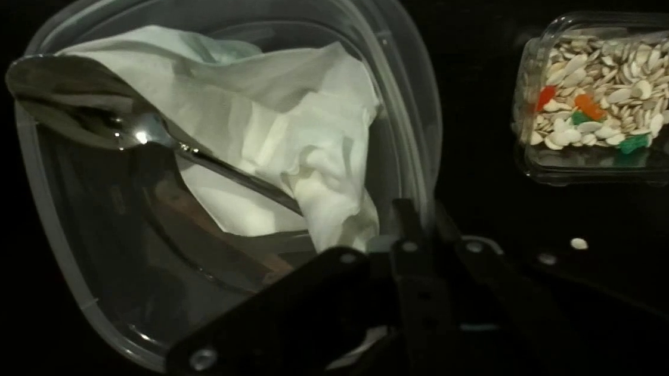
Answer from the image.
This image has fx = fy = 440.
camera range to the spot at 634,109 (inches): 16.0
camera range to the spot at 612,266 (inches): 19.8
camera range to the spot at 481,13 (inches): 15.4
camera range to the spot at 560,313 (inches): 3.6
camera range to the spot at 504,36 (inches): 15.7
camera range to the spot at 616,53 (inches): 15.0
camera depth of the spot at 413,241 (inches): 5.2
